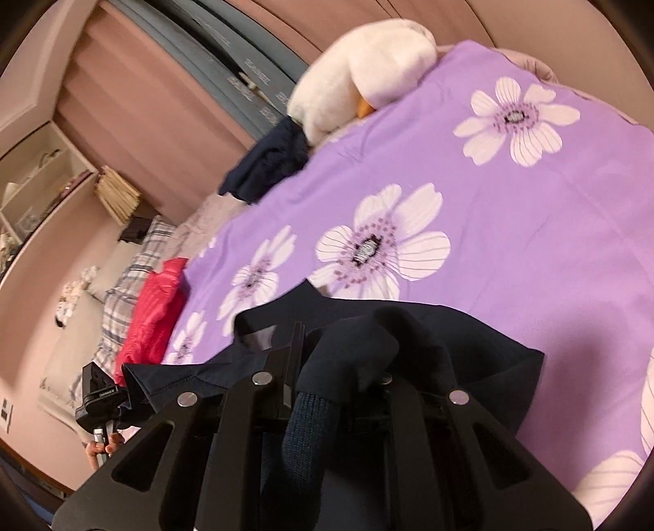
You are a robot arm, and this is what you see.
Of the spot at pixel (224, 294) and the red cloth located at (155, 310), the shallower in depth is the spot at pixel (224, 294).
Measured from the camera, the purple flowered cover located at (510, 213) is 0.202 m away.
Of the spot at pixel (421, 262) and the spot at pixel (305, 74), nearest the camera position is the spot at pixel (421, 262).
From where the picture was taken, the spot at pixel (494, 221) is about 0.213 m away.
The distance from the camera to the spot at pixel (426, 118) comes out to 0.419 m.
